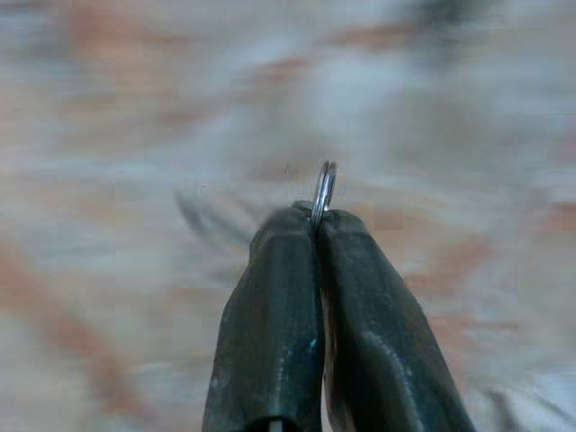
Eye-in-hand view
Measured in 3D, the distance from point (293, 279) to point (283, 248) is 0.008 m.
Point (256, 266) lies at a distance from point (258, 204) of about 0.167 m.
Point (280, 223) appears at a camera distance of 0.077 m.
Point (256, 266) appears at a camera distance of 0.067 m.
